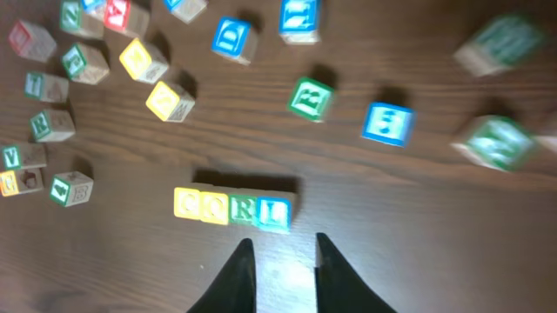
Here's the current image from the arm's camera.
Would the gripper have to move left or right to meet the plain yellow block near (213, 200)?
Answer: left
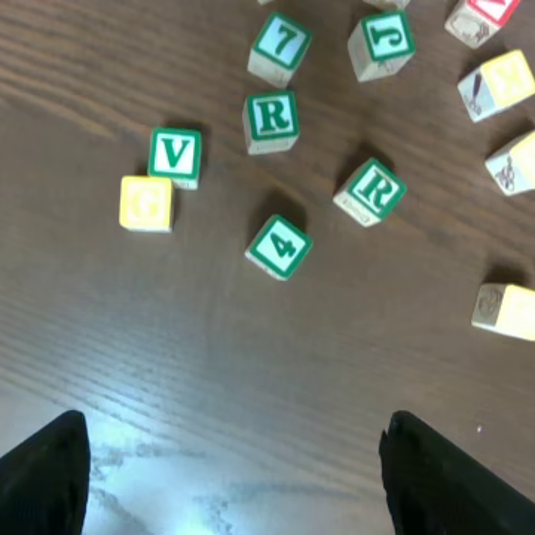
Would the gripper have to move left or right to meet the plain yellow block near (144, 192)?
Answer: left
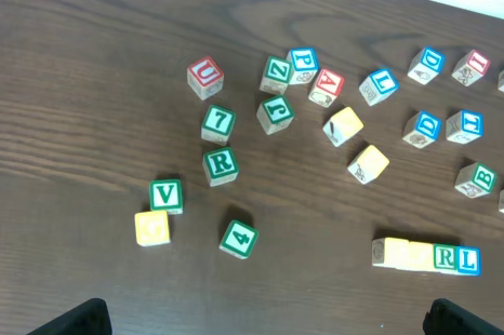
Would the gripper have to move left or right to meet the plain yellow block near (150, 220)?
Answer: left
